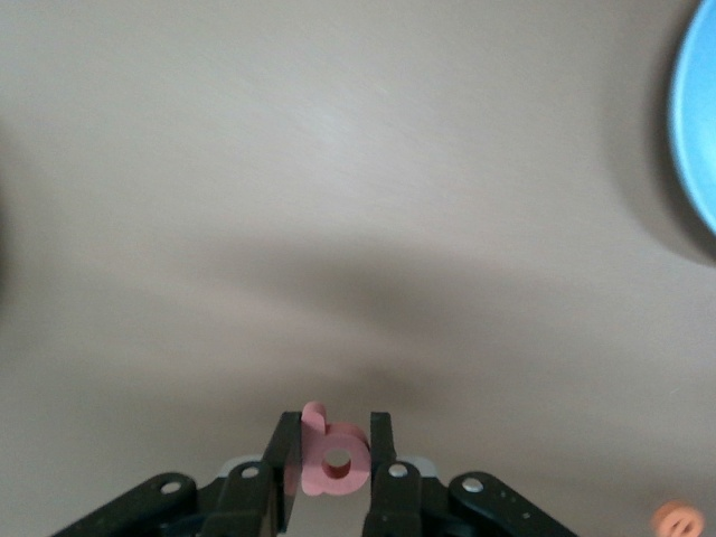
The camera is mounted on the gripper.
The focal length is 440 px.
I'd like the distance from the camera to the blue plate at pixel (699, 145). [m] 0.225m
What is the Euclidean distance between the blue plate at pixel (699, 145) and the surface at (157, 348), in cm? 32.7cm
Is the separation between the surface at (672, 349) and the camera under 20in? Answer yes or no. Yes
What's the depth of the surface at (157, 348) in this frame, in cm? 26.7cm
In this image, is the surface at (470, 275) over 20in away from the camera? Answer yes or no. No
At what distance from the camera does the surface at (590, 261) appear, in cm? 25.5cm
